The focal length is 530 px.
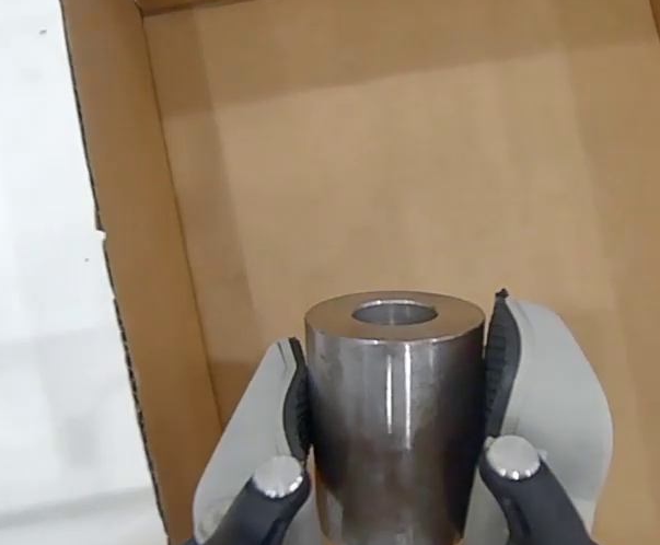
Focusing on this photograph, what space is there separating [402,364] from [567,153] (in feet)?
0.48

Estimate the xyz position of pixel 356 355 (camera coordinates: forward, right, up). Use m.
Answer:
(0.099, 0.004, -0.016)

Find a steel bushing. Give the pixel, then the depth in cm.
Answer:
(386, 442), 9.9 cm

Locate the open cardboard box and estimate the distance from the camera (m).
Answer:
(446,136), 0.203 m

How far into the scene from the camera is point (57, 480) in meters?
0.19

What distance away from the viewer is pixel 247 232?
0.660ft

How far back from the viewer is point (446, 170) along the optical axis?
201 millimetres

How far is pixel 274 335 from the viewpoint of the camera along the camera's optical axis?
195 millimetres

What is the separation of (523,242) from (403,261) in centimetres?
4.7

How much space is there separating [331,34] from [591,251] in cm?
13.0

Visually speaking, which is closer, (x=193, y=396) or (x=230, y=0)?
(x=193, y=396)

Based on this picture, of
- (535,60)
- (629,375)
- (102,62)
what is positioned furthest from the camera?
(535,60)

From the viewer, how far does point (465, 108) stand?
8.06 inches

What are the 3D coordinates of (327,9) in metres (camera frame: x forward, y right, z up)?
(0.213, -0.001, 0.100)

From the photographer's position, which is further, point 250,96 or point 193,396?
point 250,96

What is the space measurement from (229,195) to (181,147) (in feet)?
0.08

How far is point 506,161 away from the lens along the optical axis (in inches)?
7.90

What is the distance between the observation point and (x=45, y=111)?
21.6cm

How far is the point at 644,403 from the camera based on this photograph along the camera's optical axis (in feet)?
0.60
